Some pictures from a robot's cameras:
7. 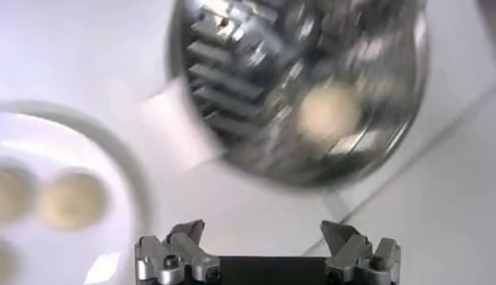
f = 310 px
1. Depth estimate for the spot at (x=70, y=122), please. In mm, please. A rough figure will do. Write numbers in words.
four hundred forty-three millimetres
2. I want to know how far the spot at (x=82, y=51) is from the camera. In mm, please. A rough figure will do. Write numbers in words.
four hundred fifty millimetres
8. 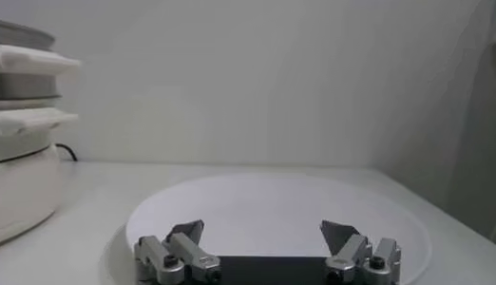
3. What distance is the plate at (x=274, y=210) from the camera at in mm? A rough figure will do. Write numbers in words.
four hundred twenty-four millimetres
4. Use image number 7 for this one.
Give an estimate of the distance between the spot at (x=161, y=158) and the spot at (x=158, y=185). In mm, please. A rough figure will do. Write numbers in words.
forty-two millimetres
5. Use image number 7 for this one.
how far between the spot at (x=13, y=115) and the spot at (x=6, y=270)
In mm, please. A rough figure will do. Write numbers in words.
two hundred thirteen millimetres
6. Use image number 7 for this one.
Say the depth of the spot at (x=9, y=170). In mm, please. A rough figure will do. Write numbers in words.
four hundred twenty-one millimetres
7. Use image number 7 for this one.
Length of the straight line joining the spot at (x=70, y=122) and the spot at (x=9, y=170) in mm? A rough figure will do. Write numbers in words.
one hundred two millimetres
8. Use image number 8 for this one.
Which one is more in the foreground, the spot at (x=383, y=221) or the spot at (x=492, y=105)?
the spot at (x=383, y=221)
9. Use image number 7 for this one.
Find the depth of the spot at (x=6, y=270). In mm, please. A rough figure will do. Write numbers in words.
four hundred nineteen millimetres
